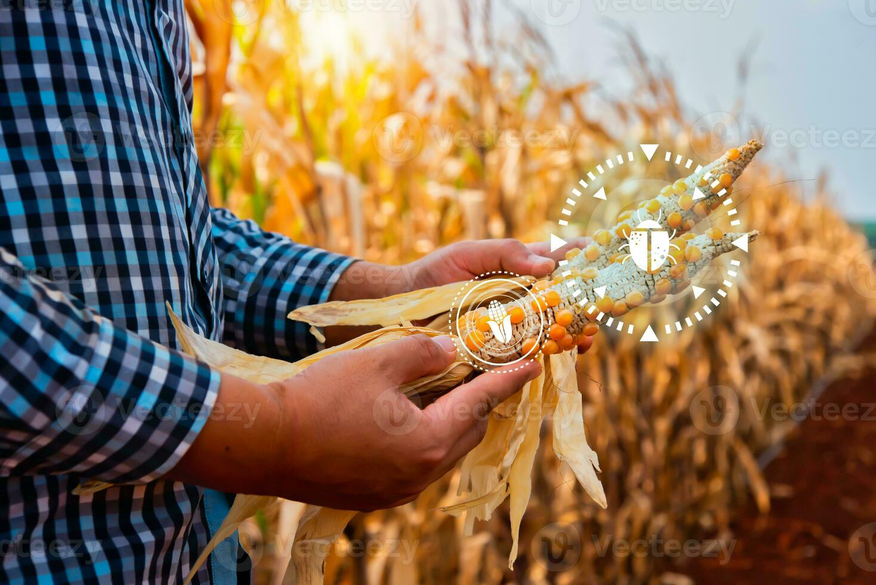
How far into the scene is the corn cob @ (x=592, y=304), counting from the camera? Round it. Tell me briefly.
Around 0.58 m.
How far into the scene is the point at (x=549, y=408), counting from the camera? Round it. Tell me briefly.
Around 0.63 m.
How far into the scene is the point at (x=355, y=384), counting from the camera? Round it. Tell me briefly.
Around 0.50 m.
